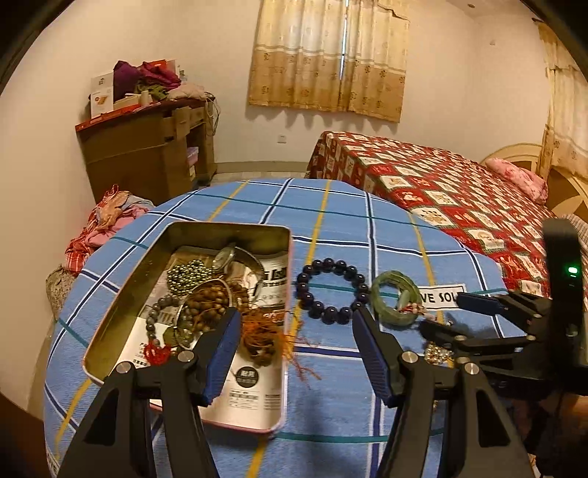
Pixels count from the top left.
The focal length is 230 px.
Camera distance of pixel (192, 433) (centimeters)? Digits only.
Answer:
4.1
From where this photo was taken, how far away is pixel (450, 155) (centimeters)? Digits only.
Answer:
131.0
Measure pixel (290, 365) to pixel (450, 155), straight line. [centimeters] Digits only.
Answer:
184.3
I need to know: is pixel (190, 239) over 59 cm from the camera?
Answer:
no
